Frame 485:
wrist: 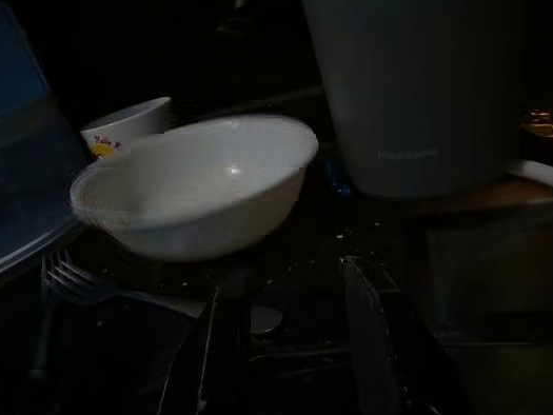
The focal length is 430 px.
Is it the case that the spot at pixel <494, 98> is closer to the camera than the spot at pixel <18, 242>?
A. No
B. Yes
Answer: B. Yes
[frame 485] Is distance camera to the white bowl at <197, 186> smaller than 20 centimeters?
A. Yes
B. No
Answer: B. No
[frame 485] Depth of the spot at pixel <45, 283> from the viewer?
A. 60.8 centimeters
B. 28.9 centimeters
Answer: B. 28.9 centimeters
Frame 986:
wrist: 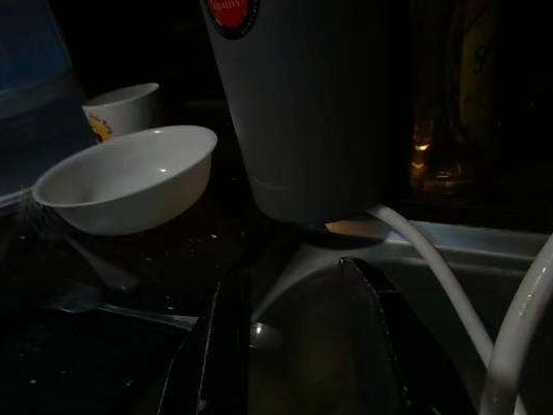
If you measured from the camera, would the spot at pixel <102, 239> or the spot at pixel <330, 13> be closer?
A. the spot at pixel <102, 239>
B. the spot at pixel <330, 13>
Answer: B. the spot at pixel <330, 13>
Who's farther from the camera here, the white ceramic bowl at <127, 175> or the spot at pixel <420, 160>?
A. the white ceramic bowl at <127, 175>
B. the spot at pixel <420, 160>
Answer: A. the white ceramic bowl at <127, 175>
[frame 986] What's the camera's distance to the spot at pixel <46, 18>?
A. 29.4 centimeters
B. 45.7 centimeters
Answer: B. 45.7 centimeters
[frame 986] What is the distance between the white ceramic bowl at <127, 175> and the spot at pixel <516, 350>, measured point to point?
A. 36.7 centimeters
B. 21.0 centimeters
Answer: A. 36.7 centimeters
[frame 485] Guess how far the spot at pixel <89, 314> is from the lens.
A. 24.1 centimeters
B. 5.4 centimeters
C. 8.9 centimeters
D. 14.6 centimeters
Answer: A. 24.1 centimeters
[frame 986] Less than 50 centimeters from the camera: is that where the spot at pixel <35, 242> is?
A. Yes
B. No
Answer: A. Yes
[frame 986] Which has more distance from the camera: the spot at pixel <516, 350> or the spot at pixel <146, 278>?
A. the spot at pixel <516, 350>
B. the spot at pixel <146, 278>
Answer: B. the spot at pixel <146, 278>
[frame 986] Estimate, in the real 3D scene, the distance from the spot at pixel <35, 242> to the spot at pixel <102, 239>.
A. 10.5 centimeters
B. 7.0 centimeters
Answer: B. 7.0 centimeters
